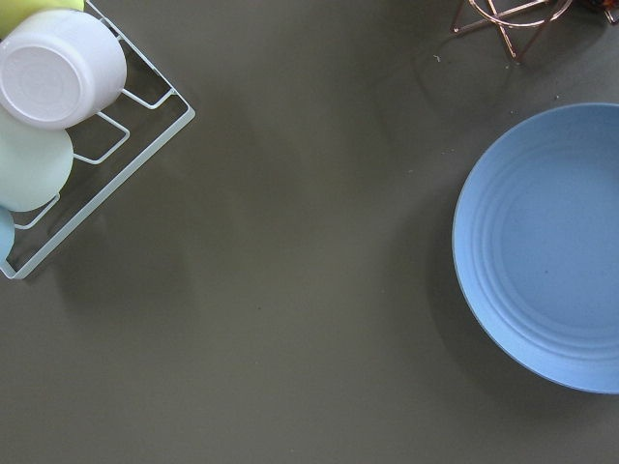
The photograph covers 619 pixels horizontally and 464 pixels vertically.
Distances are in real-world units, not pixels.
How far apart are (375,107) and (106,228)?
0.269m

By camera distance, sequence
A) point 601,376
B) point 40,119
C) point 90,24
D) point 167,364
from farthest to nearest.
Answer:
point 167,364
point 601,376
point 90,24
point 40,119

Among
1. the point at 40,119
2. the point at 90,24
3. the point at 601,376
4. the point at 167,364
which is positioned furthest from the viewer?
the point at 167,364

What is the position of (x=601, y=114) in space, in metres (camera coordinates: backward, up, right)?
(-0.357, 0.096, 0.232)

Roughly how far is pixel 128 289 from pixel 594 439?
1.343ft

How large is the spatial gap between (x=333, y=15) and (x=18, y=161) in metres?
0.289

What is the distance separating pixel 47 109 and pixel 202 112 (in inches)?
6.31

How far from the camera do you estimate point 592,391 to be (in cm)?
33.7

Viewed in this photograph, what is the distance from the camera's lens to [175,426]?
1.275 feet

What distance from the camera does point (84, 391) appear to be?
0.400 meters

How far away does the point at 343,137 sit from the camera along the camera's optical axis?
401mm

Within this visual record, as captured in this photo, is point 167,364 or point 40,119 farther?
point 167,364

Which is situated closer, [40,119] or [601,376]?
[40,119]

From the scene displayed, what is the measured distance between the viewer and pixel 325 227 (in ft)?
1.294

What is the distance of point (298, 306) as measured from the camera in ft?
1.277

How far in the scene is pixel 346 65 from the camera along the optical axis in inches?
16.07

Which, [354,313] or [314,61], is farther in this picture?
[314,61]

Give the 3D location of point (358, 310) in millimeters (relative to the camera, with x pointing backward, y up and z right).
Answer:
(-384, -65, 41)

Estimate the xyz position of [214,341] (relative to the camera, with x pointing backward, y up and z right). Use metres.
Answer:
(-0.393, -0.094, -0.084)

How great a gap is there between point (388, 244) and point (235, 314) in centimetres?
14.7

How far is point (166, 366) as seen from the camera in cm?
39.5

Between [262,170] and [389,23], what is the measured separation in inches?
6.95

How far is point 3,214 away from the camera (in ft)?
1.099
